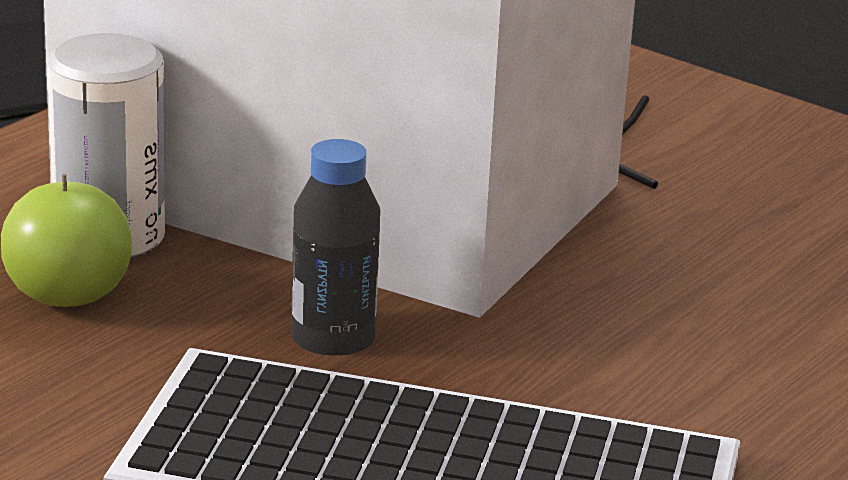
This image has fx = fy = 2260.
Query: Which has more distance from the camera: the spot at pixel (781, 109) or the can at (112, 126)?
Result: spot at pixel (781, 109)
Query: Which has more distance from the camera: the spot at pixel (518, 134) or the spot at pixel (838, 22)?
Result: spot at pixel (838, 22)
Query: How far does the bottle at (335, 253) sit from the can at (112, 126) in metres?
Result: 0.16
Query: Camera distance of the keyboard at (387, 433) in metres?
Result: 1.16
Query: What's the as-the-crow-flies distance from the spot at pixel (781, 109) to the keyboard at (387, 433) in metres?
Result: 0.53
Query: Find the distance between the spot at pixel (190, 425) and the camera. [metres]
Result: 1.16
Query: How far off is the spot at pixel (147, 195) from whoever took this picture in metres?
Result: 1.32
